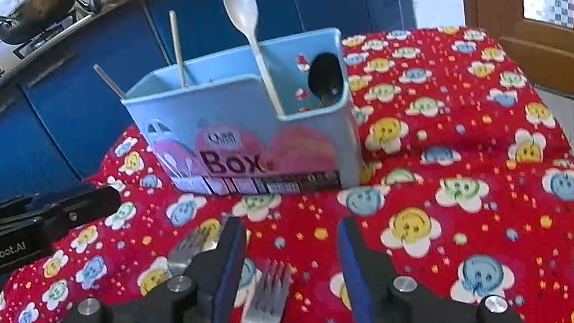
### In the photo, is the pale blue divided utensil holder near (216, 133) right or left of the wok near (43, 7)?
Right

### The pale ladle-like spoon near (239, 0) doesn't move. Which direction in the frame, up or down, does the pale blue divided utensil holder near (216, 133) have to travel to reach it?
Up

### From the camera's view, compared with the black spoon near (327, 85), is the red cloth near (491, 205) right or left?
Right

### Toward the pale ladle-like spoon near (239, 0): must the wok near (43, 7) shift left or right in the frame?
Right

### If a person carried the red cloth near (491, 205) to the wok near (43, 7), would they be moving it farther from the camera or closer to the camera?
Farther

